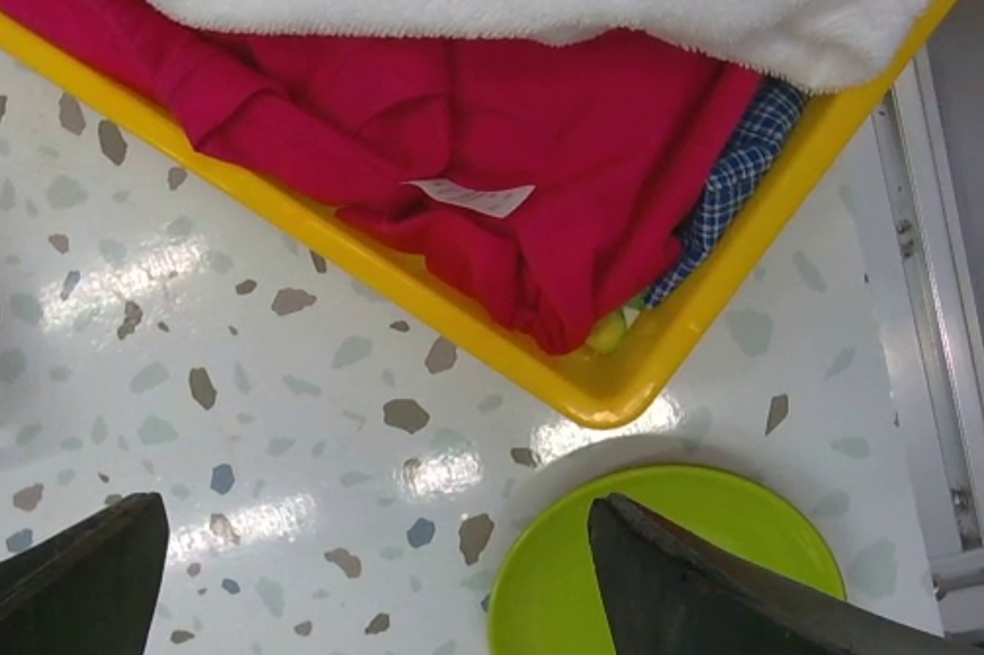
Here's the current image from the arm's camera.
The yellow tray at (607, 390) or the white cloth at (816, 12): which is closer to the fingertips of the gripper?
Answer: The yellow tray.
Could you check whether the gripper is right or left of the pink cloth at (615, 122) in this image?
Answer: Left.
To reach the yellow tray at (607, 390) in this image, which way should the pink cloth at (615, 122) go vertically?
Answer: Down.
